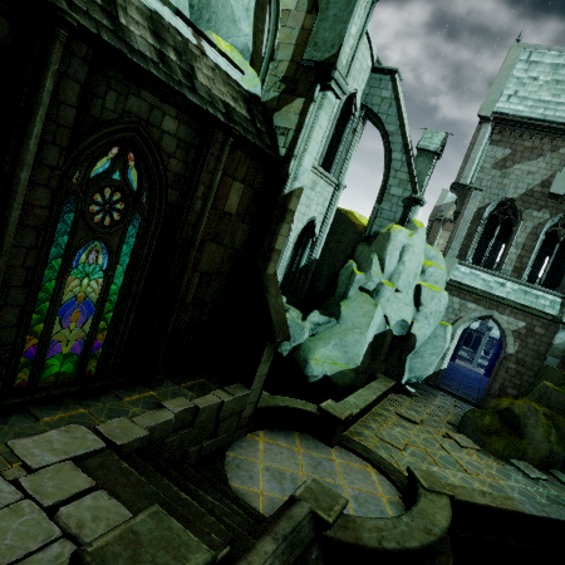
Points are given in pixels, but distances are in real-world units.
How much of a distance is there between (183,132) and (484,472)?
14.4 m

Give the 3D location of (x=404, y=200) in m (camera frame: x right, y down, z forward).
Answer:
(6.27, -4.15, 20.22)

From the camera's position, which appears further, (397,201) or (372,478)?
(397,201)

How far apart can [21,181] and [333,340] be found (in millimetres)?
15038

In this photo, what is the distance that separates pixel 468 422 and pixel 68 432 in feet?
52.8

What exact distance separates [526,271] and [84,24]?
23.5 m

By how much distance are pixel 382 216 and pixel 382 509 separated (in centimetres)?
1443

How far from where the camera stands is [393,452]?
1318cm

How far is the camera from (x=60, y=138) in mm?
5703

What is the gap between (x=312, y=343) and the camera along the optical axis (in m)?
19.1

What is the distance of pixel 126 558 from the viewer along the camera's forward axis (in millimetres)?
3654

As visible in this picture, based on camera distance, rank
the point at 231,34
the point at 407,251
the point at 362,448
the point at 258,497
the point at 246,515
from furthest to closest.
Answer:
1. the point at 407,251
2. the point at 362,448
3. the point at 231,34
4. the point at 258,497
5. the point at 246,515

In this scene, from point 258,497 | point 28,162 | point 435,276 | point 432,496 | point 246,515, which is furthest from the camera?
point 435,276

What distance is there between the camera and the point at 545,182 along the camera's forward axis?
865 inches

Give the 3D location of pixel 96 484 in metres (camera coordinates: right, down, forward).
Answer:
(-2.55, 2.78, 5.61)

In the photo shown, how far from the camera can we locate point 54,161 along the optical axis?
226 inches

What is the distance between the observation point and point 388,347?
64.2 feet

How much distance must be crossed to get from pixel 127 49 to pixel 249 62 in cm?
568

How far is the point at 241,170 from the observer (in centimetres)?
939

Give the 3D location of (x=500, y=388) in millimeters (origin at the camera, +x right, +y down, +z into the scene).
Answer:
(12233, 5956, 21774)

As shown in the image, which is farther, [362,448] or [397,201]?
[397,201]

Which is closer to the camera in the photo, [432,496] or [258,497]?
[258,497]

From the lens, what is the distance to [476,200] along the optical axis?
23.4 metres
